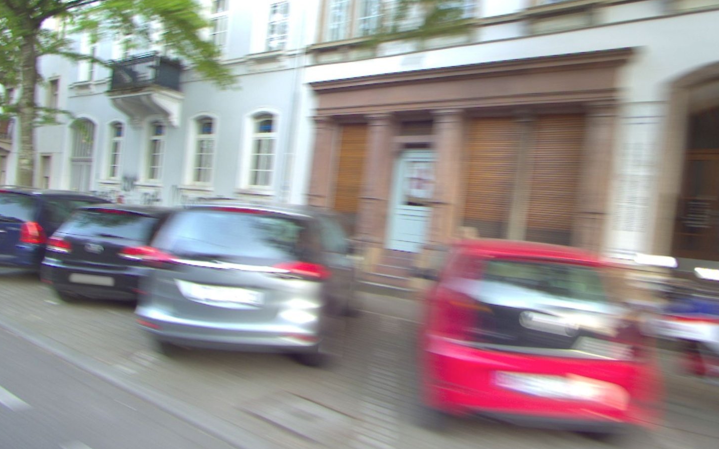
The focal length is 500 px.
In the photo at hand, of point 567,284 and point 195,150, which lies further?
point 195,150

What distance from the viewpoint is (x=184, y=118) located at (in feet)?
53.8

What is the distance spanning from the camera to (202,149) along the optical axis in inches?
647

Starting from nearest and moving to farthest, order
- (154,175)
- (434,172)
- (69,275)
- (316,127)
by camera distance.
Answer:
(69,275) < (434,172) < (316,127) < (154,175)

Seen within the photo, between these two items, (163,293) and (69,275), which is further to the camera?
(69,275)

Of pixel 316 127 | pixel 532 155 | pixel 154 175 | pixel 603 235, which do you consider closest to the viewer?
pixel 603 235

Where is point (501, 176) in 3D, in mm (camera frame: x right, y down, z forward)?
(2868, -928, 9823)

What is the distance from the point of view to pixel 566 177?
8.97 metres

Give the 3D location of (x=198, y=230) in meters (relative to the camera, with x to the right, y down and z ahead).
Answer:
(-1.68, 0.06, 5.41)

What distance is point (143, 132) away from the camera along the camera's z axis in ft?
58.5

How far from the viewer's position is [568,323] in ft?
10.9

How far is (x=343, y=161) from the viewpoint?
41.0 ft

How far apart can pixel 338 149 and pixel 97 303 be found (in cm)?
660

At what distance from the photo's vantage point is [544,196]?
922cm

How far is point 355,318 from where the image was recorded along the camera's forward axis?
791 cm

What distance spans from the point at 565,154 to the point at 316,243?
242 inches

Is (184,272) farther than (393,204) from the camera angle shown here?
No

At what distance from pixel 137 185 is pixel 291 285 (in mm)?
14853

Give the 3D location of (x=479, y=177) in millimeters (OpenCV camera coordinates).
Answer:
(2489, -923, 10092)

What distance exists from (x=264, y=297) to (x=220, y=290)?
387 millimetres

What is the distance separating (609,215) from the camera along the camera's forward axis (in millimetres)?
8119

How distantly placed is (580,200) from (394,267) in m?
4.21

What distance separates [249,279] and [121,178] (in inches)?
629
